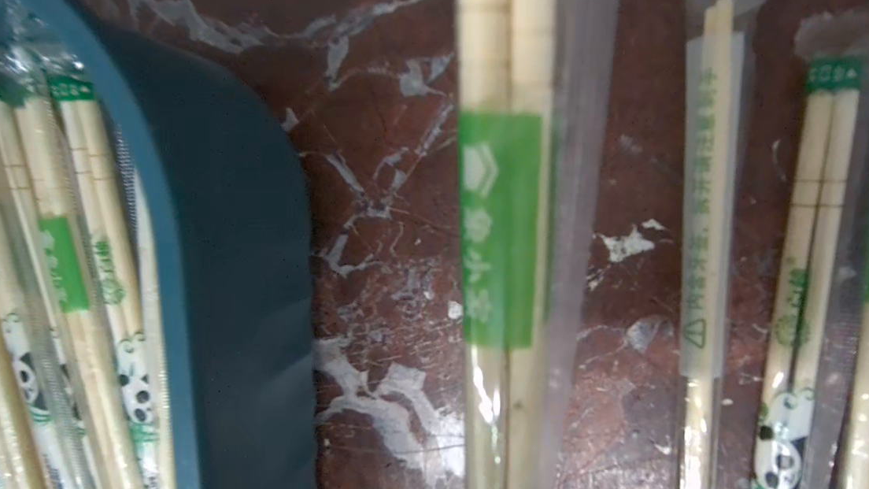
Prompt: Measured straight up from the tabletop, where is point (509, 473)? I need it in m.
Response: Its height is 0.075 m.

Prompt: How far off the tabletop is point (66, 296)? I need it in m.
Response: Its height is 0.017 m.

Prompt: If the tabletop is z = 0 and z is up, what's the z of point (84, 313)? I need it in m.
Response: It's 0.016 m up.

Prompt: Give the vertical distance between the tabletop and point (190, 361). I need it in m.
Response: Its height is 0.066 m.

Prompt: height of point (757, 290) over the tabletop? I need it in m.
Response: Its height is 0.000 m.

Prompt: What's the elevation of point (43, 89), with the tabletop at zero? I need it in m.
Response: It's 0.016 m up.

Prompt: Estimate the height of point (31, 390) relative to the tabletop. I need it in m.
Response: It's 0.021 m up.

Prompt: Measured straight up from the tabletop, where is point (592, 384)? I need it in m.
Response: It's 0.000 m up.

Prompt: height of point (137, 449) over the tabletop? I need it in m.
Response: Its height is 0.015 m.

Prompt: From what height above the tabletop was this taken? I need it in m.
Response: It's 0.142 m up.

